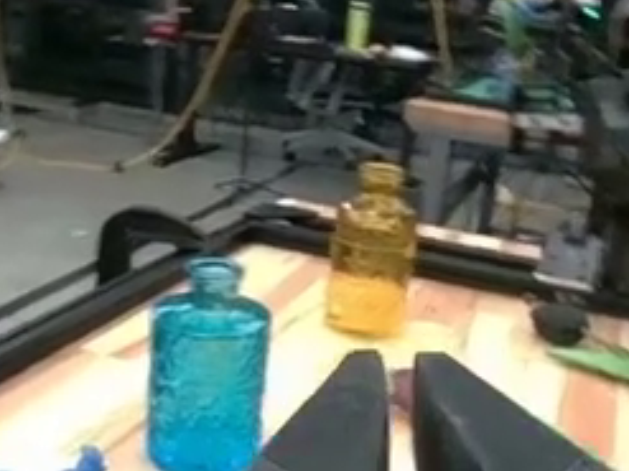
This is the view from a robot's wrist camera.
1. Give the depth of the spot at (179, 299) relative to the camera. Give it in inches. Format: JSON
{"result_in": 16.9}
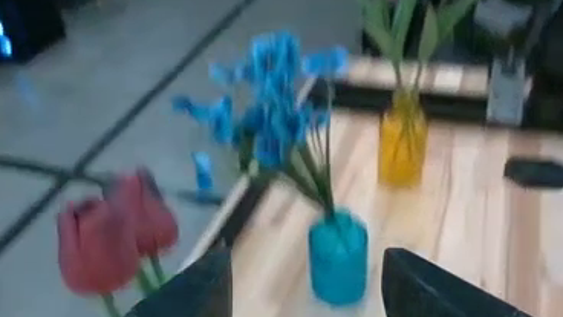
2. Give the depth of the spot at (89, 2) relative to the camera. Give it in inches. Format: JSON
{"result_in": 169.2}
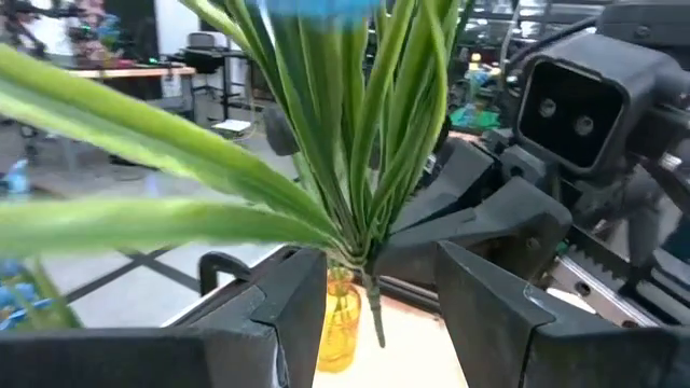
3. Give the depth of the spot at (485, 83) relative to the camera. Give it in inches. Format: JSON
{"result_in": 75.1}
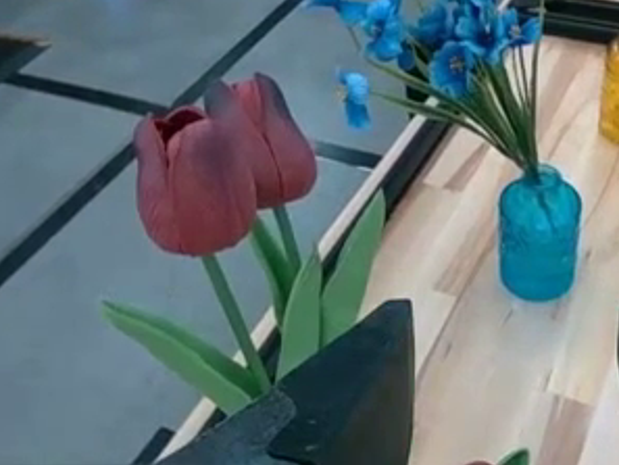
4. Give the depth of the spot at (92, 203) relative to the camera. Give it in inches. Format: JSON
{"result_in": 84.5}
